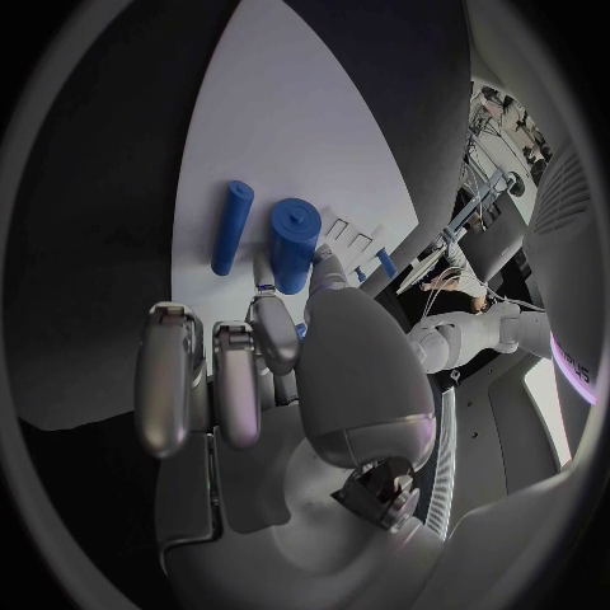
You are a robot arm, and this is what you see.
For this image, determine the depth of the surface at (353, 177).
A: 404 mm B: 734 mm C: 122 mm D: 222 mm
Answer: C
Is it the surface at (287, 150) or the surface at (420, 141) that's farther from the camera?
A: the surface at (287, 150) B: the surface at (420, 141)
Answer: B
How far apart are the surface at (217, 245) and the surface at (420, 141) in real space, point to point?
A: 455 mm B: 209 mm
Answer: B
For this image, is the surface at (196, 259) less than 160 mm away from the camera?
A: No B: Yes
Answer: B
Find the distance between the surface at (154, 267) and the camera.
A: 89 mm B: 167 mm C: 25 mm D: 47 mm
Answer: A
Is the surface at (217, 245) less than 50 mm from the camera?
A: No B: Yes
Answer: A
